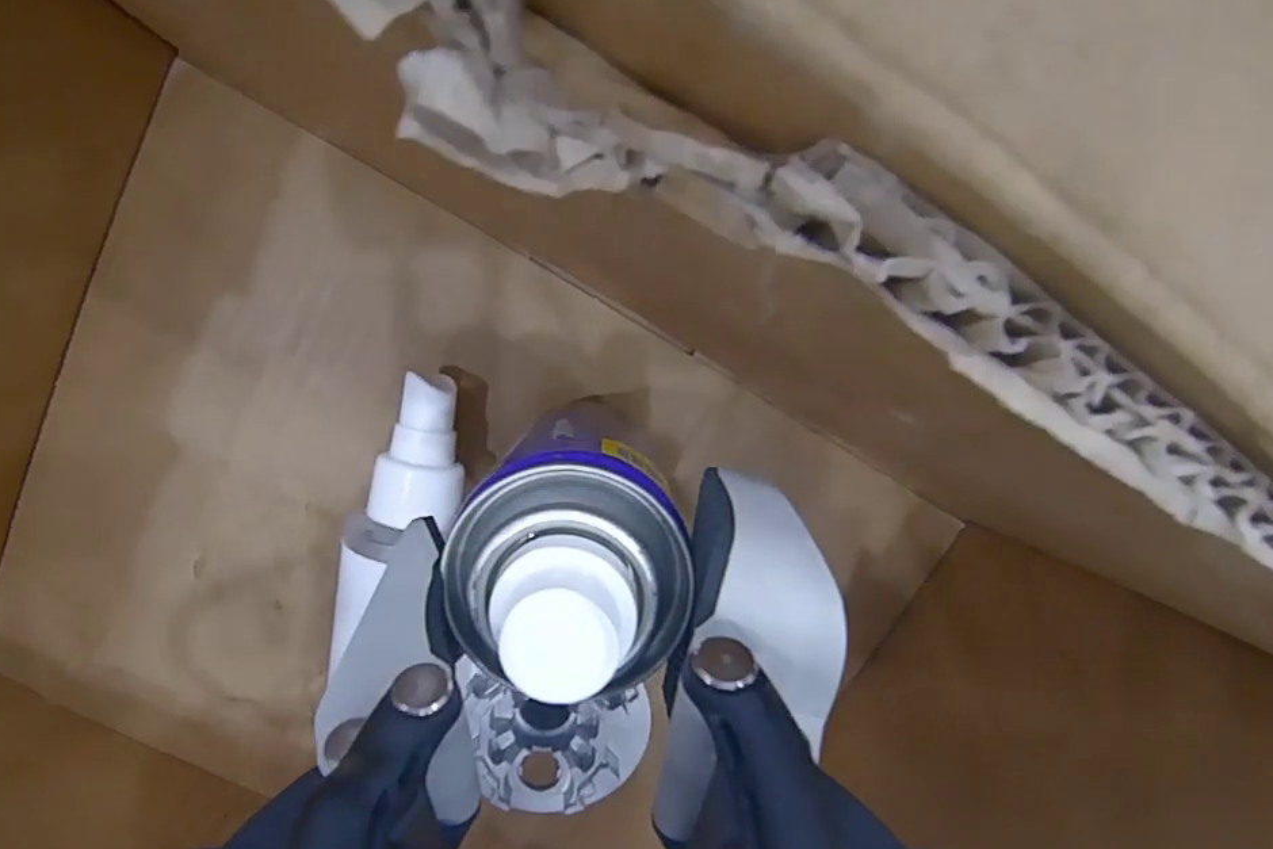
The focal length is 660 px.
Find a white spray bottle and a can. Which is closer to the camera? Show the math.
White spray bottle: pixel (416, 477), depth ≈ 18.8 cm
Can: pixel (566, 551), depth ≈ 9.8 cm
Comparison: 9.8 < 18.8
Closer: can
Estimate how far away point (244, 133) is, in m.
0.19
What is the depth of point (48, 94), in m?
0.15
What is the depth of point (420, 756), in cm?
8.2
